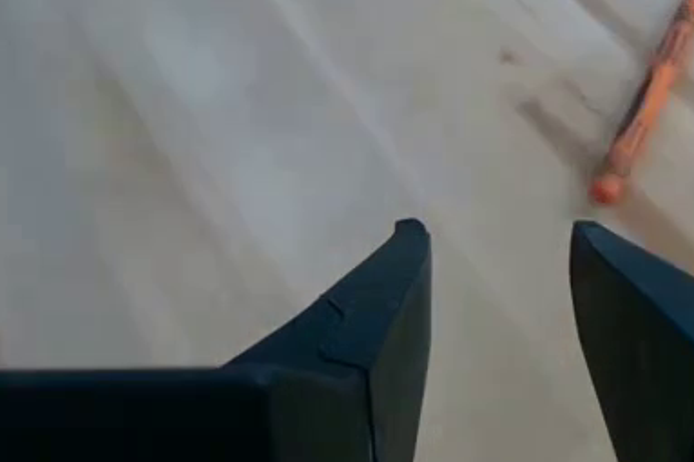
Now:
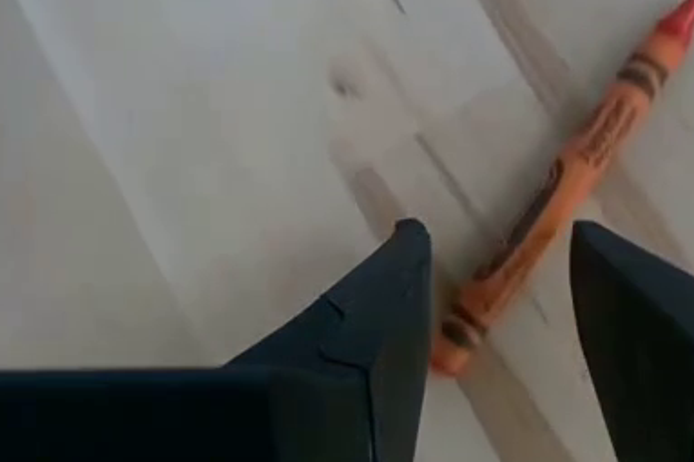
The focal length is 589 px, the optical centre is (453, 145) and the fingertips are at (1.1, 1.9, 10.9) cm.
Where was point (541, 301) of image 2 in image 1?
[664, 153]
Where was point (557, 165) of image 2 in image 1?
[648, 70]
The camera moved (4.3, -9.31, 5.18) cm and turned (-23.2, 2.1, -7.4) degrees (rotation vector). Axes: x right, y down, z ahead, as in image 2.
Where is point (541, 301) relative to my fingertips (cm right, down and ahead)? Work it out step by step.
Same point in image 1: (664, 153)
Lens distortion: small
Without the rotation = (664, 153) rotated by (23.2, -2.1, 7.4) degrees = (667, -67)
Shift in y = -67 - 301 = -368 px
Pixels from centre = -67 - 145 = -212 px
Depth = (focal length * move down - pixels from centre * move ahead) / shift = (589 * (-9.31) - (-212) * 5.18) / (-368) = (-5483.59 - (-1098.16)) / (-368) = -4385.43 / (-368) = 11.9 cm
Right of the camera = (x - centre x) * depth / focal length = (541 - 453) * 11.9 / 589 = 1.8 cm
Down from the camera = (y - centre y) * depth / focal length = (301 - 145) * 11.9 / 589 = 3.2 cm
Offset = (right, down, depth) - fingertips = (1.8, 3.2, 11.9) - (1.1, 1.9, 10.9) = (0.7, 1.3, 1.0) cm
Between the fingers? maybe
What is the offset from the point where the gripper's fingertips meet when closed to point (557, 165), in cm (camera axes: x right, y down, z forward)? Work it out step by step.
Same point in image 1: (648, 70)
Lens distortion: small
Without the rotation = (648, 70) rotated by (23.2, -2.1, 7.4) degrees = (675, -168)
Shift in y = -168 - 165 = -333 px
Pixels from centre = -168 - 145 = -313 px
Depth = (focal length * move down - pixels from centre * move ahead) / shift = (589 * (-9.31) - (-313) * 5.18) / (-333) = (-5483.59 - (-1621.34)) / (-333) = -3862.25 / (-333) = 11.6 cm
Right of the camera = (x - centre x) * depth / focal length = (557 - 453) * 11.6 / 589 = 2.0 cm
Down from the camera = (y - centre y) * depth / focal length = (165 - 145) * 11.6 / 589 = 0.4 cm
Offset = (right, down, depth) - fingertips = (2.0, 0.4, 11.6) - (1.1, 1.9, 10.9) = (0.9, -1.5, 0.7) cm
Between the fingers? maybe
